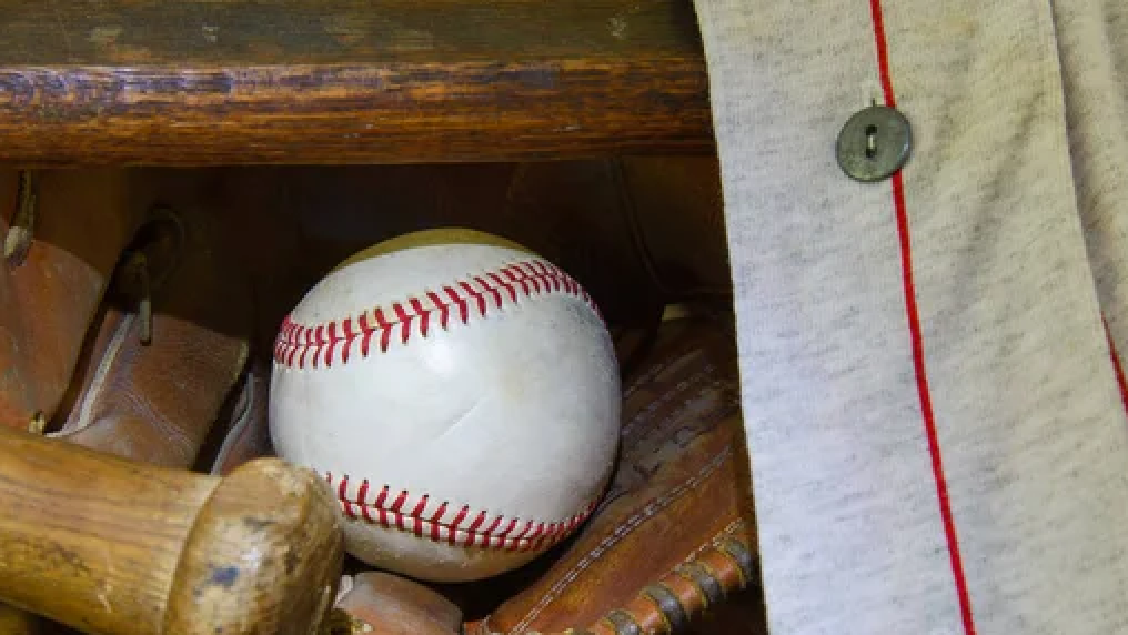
nearest pick (the bat knob, the white leather baseball at pixel (451, 402)):
the bat knob
the leather baseball glove at pixel (591, 576) camera distance:
50.5 centimeters
distant one of pixel (445, 425), pixel (1084, 422):
pixel (445, 425)
pixel (1098, 305) observed depth:
40.5 centimeters
